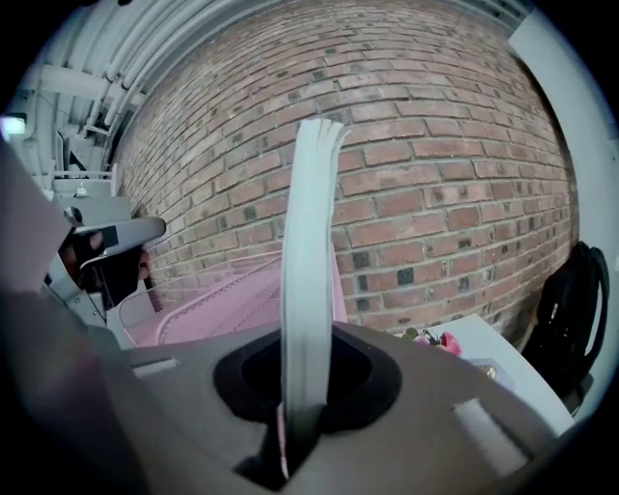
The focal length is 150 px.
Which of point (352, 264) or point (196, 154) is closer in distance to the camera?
point (352, 264)

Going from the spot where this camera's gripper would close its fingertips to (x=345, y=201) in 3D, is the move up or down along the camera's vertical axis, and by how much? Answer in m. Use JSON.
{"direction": "up", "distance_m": 0.157}

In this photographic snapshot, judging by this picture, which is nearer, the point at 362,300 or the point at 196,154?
the point at 362,300

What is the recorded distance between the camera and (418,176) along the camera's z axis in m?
0.27

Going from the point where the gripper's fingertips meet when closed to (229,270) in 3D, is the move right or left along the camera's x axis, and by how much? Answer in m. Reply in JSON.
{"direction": "left", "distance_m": 0.240}

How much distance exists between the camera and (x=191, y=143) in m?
0.39

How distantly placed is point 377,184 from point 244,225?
14.00 inches

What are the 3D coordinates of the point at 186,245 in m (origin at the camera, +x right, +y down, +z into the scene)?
(-0.470, -0.010, 0.463)

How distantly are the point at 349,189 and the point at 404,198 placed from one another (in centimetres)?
12.7

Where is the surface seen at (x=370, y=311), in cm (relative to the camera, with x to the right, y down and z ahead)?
(16.0, 16.6, 34.4)

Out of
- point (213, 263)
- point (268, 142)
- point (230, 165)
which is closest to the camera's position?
point (268, 142)

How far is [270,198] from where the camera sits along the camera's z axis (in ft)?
1.16

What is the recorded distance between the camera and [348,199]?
0.31m

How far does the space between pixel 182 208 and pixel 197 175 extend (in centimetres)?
14.4

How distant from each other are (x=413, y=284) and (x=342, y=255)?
7.56 inches

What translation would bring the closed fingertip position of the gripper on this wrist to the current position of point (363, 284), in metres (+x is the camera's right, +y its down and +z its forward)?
(0.139, 0.037, 0.230)

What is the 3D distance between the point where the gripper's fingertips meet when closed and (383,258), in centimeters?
27.7

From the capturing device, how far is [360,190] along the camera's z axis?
303mm

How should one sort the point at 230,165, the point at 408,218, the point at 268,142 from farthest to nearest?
the point at 230,165, the point at 268,142, the point at 408,218

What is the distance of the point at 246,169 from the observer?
13.96 inches

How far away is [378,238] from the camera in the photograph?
0.31 m

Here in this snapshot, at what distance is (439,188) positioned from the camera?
25.6cm

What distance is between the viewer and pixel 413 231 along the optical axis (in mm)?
290

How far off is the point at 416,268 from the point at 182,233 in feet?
2.52

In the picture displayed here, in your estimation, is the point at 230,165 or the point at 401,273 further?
the point at 230,165

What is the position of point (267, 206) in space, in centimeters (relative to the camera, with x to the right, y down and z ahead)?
(-10.6, -10.6, 35.9)

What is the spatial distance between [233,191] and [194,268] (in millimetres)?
336
